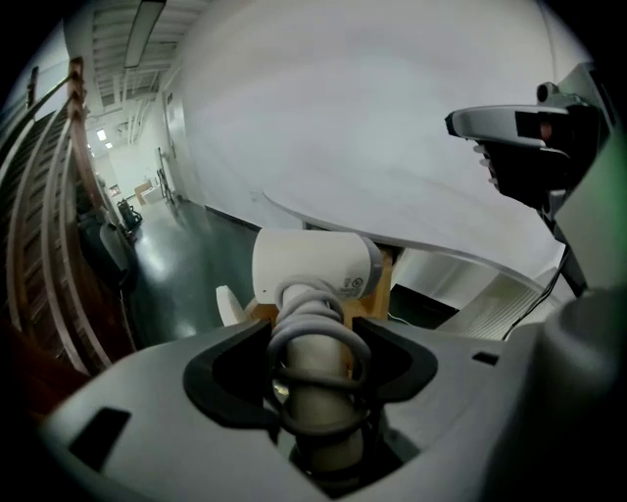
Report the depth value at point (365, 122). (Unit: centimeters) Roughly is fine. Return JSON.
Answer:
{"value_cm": 56}
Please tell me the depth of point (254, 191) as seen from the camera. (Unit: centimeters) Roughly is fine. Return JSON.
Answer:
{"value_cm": 119}
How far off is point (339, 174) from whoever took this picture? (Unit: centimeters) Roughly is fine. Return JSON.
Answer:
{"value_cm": 78}
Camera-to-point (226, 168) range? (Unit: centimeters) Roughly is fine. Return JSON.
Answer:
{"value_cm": 119}
